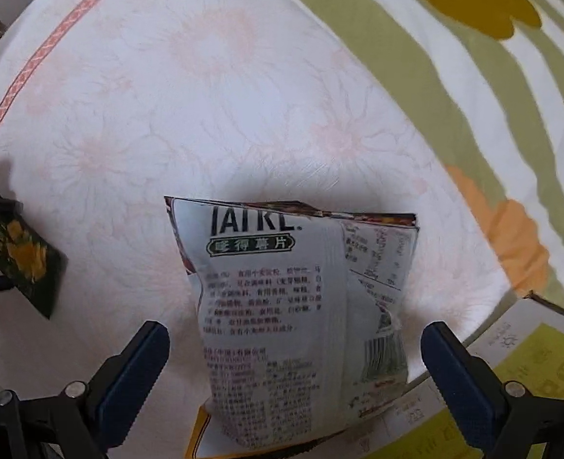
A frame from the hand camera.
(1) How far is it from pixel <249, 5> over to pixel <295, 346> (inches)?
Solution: 7.0 inches
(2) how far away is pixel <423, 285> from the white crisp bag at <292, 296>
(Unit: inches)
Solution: 3.7 inches
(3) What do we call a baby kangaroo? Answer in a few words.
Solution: A joey
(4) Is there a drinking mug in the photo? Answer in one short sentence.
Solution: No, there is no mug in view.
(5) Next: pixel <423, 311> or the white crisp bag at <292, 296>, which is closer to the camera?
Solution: the white crisp bag at <292, 296>
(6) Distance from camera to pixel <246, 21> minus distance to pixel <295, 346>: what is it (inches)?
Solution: 1.6 inches
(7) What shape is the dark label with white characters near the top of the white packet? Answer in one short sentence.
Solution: It is a rectangle with rounded corners.
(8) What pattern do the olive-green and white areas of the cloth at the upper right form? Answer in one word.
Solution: Stripes
